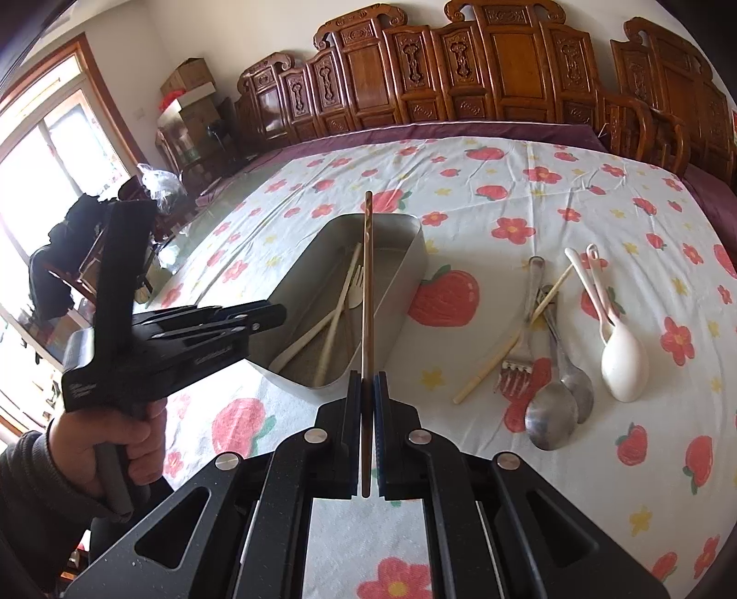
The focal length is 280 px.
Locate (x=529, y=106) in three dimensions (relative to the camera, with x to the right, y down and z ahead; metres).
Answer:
(0.665, -0.834, 0.790)

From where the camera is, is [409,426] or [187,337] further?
[187,337]

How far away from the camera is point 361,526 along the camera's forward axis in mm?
166

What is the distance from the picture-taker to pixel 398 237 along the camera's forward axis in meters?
0.33

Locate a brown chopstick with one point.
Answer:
(367, 277)

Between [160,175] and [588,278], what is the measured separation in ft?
7.13

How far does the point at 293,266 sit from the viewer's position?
297 millimetres

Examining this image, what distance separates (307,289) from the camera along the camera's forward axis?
322 mm

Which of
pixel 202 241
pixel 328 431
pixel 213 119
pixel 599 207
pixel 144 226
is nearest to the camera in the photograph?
pixel 328 431

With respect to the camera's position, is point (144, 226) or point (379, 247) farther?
point (379, 247)

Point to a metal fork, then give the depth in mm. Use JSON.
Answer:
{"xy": [516, 369], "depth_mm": 209}

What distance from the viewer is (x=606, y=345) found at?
178 mm

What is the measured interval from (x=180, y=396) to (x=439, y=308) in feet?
1.11

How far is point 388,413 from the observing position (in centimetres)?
9.2

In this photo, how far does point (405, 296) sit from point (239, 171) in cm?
164.3

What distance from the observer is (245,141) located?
162.6 centimetres

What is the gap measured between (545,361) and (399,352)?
5.21 inches

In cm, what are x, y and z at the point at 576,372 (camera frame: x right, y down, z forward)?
(16.9, 5.0, 17.9)

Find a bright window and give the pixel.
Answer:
[55,152]

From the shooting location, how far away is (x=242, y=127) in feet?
5.17
